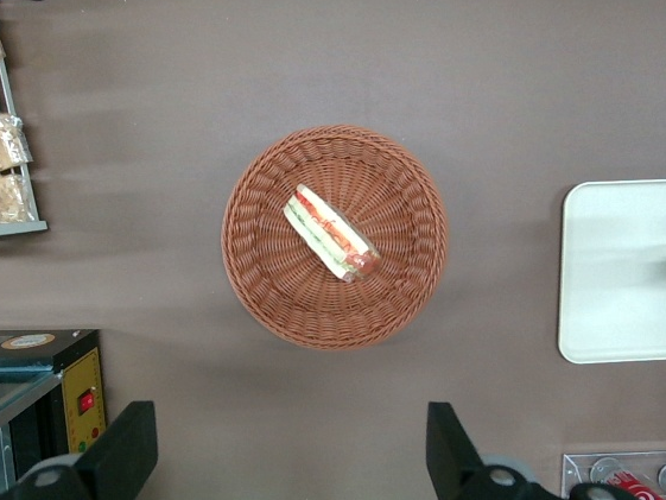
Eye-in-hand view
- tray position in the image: <623, 267>
